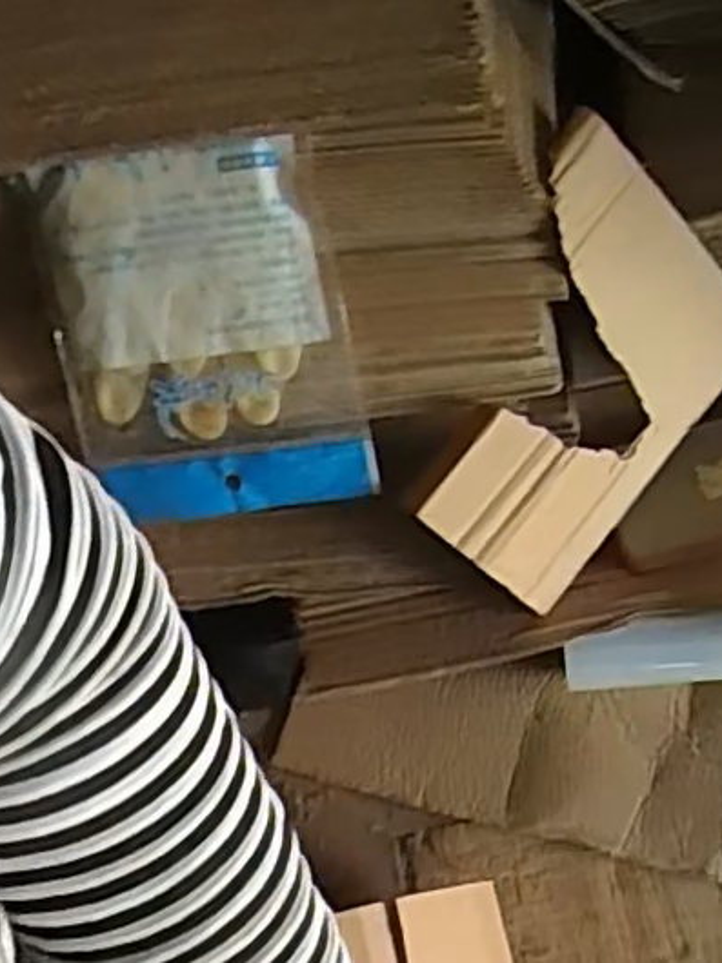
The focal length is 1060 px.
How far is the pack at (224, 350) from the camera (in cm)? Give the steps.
Edge pixels: (166, 145), (234, 515)
True span ≈ 17.7 cm
Span in pixels = √((234 - 166)² + (515 - 145)²) = 376 px
Distance = focal length · true span / span in pixels = 1060 · 17.7 / 376 = 49.9 cm
